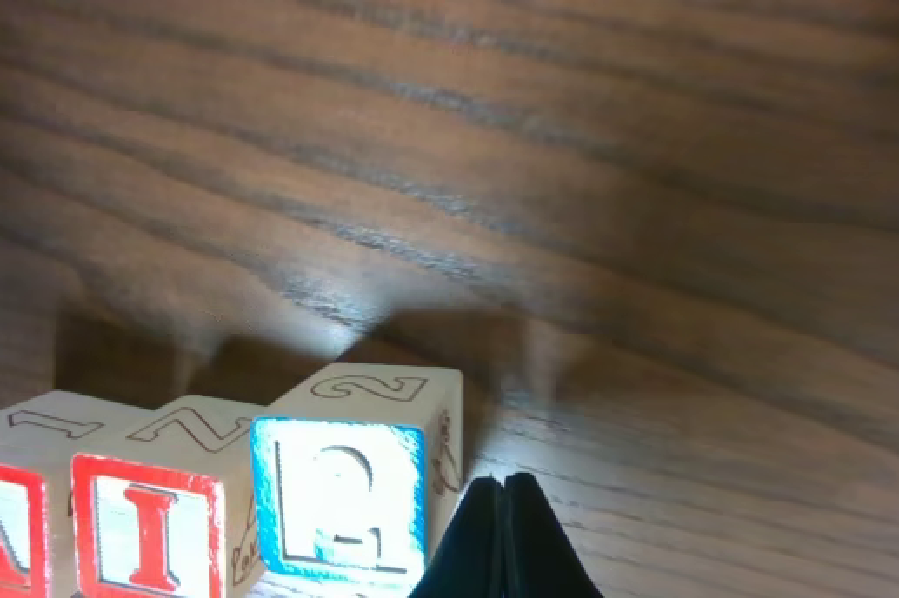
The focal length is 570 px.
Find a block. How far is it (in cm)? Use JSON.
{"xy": [355, 442], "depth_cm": 9.0}
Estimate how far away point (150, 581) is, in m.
0.101
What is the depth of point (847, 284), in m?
0.102
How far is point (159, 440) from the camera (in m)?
0.104
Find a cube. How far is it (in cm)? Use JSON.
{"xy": [11, 449], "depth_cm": 10.6}
